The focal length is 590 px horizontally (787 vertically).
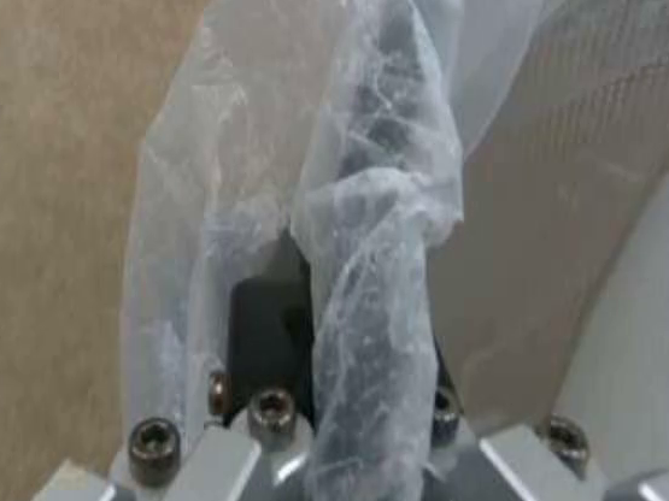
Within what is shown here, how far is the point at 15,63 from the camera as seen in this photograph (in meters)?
0.492

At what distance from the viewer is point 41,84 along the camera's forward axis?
0.489 m

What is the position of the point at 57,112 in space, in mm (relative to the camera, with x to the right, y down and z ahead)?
(-238, -90, 480)

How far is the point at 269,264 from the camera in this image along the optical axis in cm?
12.3

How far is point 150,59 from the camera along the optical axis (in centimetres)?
53.2

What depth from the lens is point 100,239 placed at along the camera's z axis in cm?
44.0

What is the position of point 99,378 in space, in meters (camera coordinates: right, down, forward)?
(-0.165, 0.068, 0.394)

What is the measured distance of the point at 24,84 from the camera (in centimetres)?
48.4

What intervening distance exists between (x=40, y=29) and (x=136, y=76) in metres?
0.098

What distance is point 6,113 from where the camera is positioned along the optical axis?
18.41 inches

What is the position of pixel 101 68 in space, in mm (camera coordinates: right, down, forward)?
(-212, -125, 513)

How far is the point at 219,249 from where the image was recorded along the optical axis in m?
0.126

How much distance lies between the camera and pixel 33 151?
0.459 metres
